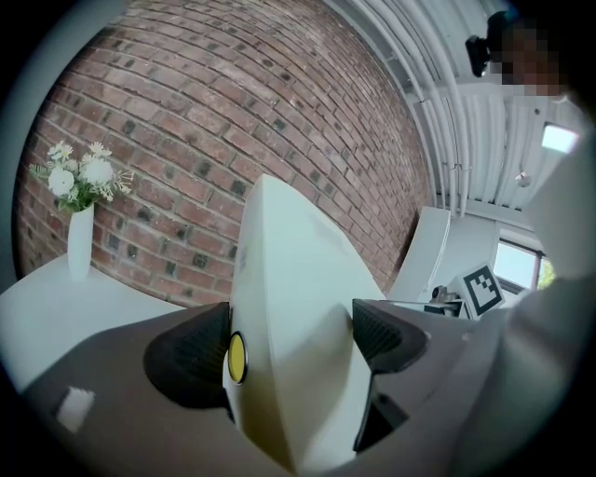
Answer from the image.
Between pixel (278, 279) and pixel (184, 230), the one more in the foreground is pixel (278, 279).
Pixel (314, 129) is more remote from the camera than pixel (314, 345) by 348 mm.
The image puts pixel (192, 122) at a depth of 253 mm.
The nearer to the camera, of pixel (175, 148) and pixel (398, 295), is pixel (175, 148).
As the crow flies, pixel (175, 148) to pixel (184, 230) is 216 mm.
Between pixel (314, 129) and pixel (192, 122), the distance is 382 mm.
